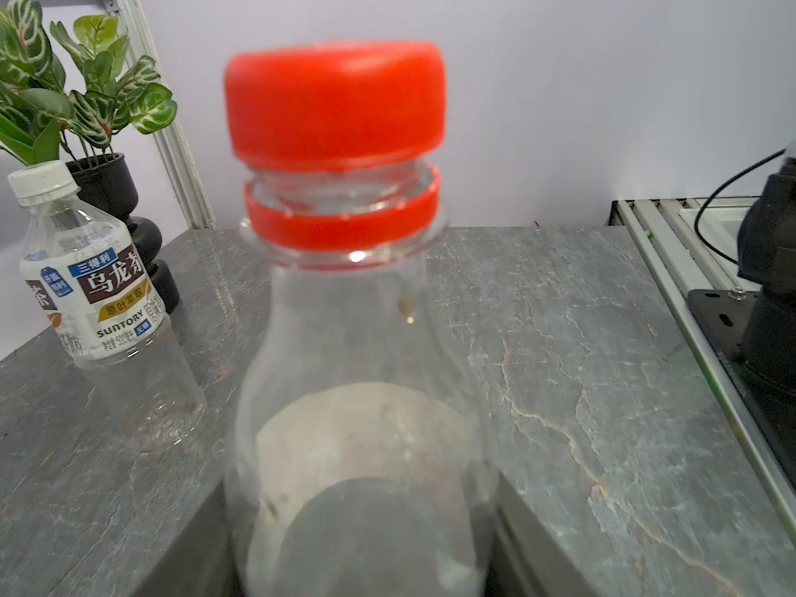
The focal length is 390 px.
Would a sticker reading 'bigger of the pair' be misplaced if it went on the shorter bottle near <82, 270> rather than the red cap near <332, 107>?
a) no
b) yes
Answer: a
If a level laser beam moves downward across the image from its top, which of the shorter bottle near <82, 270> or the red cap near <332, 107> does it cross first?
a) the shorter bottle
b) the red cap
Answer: b
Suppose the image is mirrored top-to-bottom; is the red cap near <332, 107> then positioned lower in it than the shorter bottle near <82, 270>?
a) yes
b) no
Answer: a
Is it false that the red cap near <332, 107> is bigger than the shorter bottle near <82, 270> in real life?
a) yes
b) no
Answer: a
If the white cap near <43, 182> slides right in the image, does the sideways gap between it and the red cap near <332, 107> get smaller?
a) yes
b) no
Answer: a
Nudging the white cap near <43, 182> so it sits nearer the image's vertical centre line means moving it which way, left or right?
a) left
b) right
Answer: b
